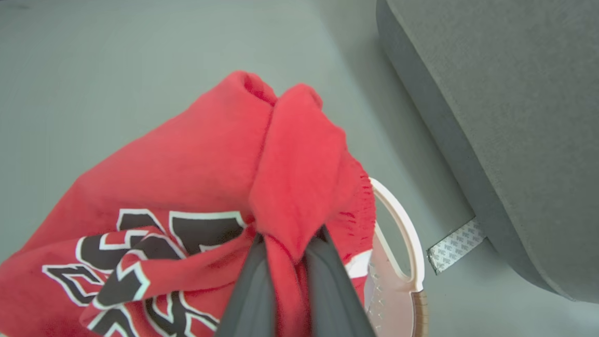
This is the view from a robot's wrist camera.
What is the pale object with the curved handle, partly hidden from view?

A basket

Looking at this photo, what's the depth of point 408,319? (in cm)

21.0

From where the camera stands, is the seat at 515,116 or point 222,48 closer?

seat at 515,116

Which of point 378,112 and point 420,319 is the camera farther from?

point 378,112

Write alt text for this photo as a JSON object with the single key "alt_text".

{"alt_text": "A gripper holding a red cloth with black and white markings over a white basket, beside a piece of grey padded furniture"}

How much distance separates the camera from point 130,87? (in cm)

37.0

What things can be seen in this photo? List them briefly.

Red cloth, white basket, grey padded furniture, small patterned strip, gripper fingers

